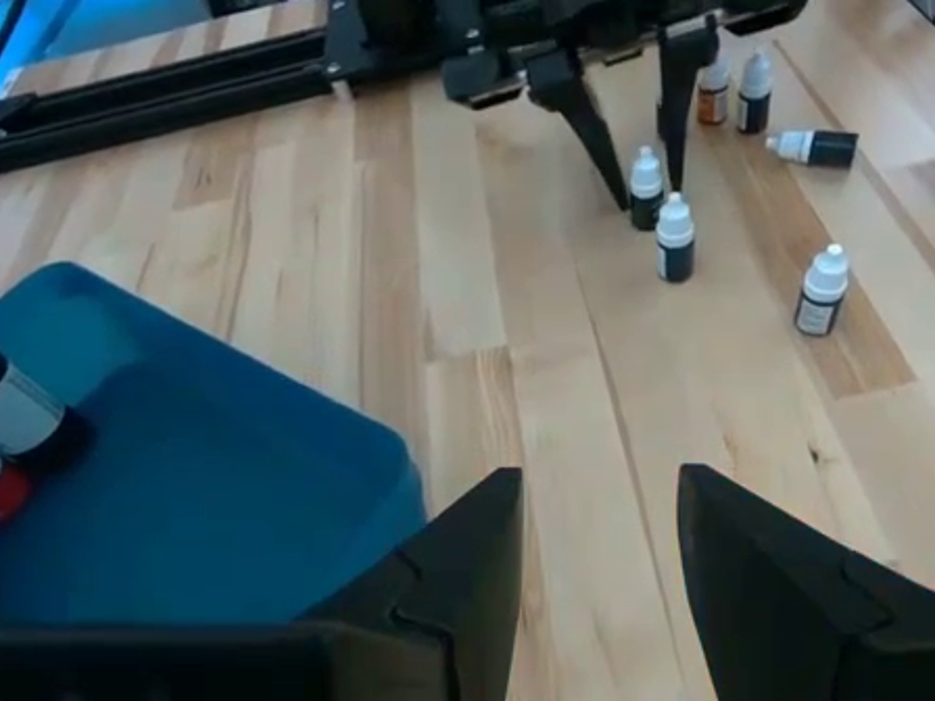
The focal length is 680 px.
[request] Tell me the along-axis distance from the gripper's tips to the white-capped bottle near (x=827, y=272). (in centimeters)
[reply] about 19.3 centimeters
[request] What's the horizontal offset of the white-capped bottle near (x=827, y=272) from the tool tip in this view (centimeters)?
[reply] right: 11.2 centimeters
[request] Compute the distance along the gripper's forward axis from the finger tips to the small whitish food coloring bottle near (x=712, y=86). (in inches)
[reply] about 13.8 inches
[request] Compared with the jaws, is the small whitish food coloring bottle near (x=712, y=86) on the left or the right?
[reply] right
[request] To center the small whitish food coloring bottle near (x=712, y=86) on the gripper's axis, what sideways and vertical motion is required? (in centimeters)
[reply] right: 9.2 centimeters / up: 8.4 centimeters
